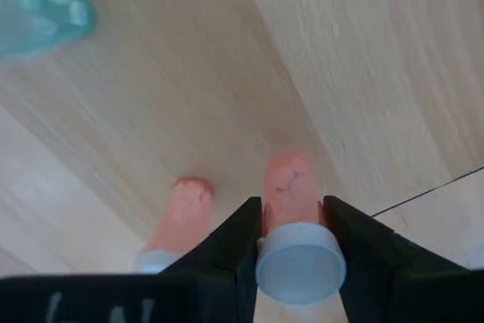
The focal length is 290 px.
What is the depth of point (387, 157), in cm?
15.6
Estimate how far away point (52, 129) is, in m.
0.182
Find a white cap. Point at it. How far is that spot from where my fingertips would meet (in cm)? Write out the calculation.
Where the fingertips would meet: at (297, 209), depth: about 10.9 cm
White cap: at (301, 264), depth: about 7.7 cm
Forward = object depth - fingertip depth = 7.7 - 10.9 = -3.2 cm
Right of the fingertips: about -0.2 cm
Down from the fingertips: about 0.9 cm
Distance = sqrt(forward^2 + right^2 + down^2) = sqrt((-3.2)^2 + (-0.2)^2 + 0.9^2) = 3.3 cm
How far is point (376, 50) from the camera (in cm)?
12.8
